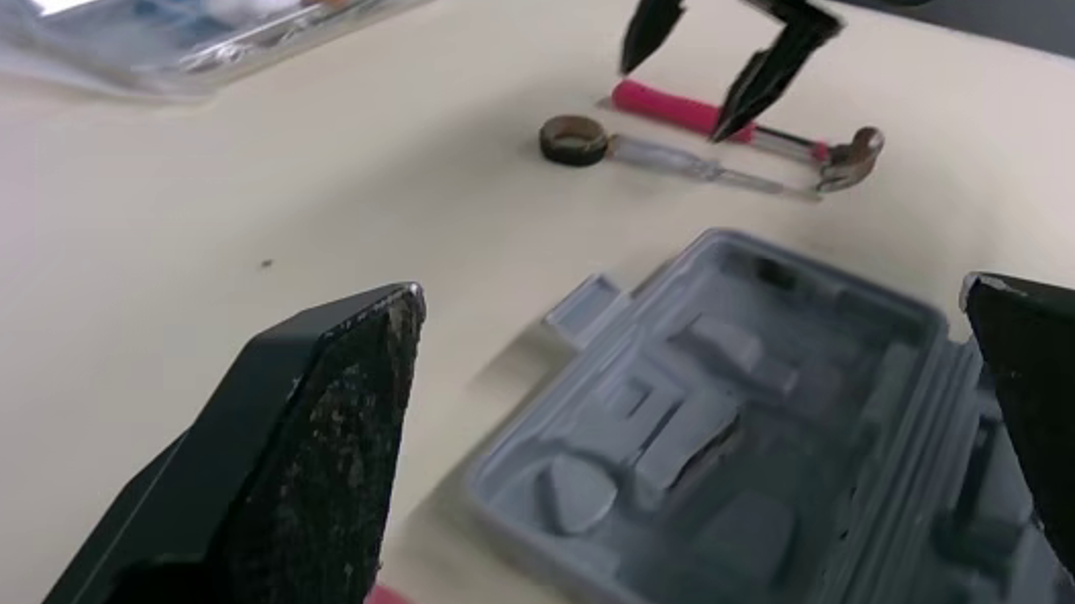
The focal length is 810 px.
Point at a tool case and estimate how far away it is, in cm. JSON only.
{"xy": [768, 466], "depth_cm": 27.4}
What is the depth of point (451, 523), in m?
0.249
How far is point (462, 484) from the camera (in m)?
0.259
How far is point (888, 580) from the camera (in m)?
0.238
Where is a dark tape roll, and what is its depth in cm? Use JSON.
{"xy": [572, 139], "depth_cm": 46.4}
